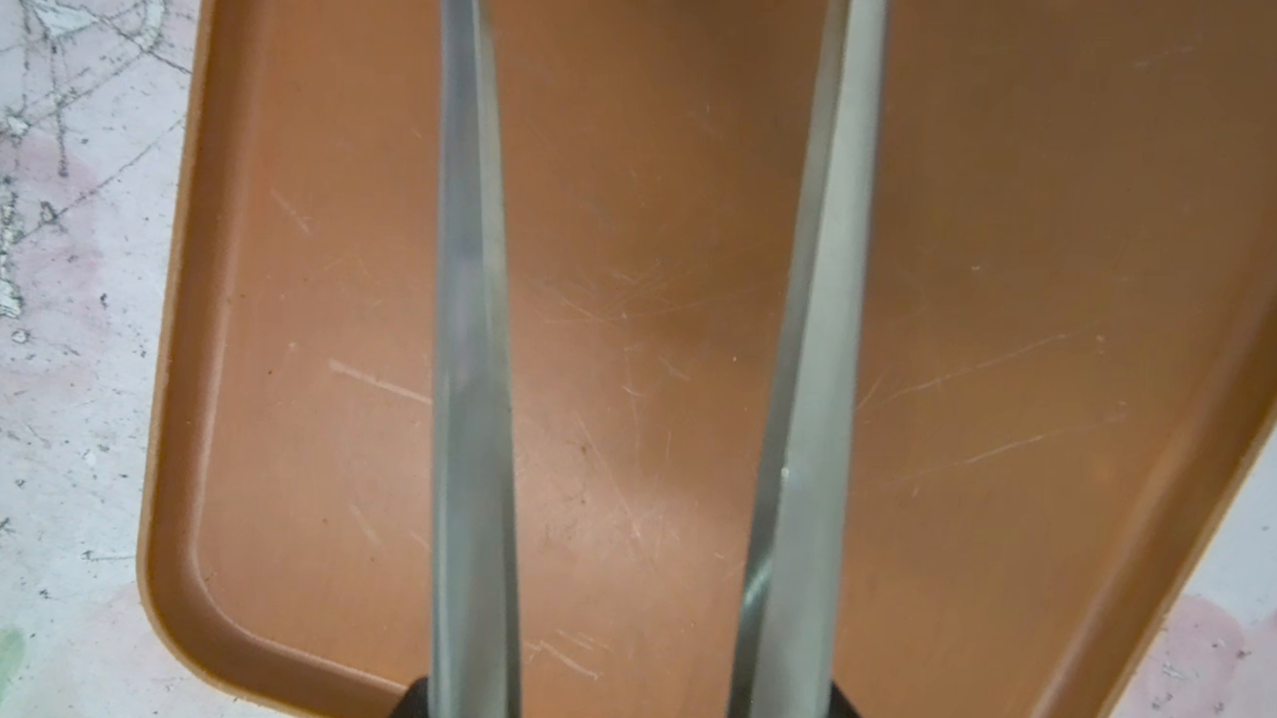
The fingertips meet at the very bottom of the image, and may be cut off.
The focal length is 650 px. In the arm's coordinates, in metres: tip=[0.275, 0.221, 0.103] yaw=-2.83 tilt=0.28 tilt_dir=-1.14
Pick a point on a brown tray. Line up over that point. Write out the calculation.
Brown tray: at (1179, 52)
Going straight down, the gripper lands at: (626, 479)
Error right in the picture ≈ 0.126 m
Error up in the picture ≈ 0.103 m
Picture right, in the arm's axes = (cos(yaw), sin(yaw)) = (cos(-2.83), sin(-2.83)) = (-0.952, -0.307)
Picture up, in the arm's axes = (-sin(yaw), cos(yaw)) = (0.307, -0.952)
Move = error right · picture right + error up · picture up = 0.126 · (-0.952, -0.307) + 0.103 · (0.307, -0.952) = (-0.088, -0.137) m
Target = tip + move = (0.275, 0.221) + (-0.088, -0.137) = (0.187, 0.084) m
Length of the move = √((-0.088)² + (-0.137)²) = 0.163 m
Lined up already (within 0.02 m)? 0.163 ≥ 0.02, so no
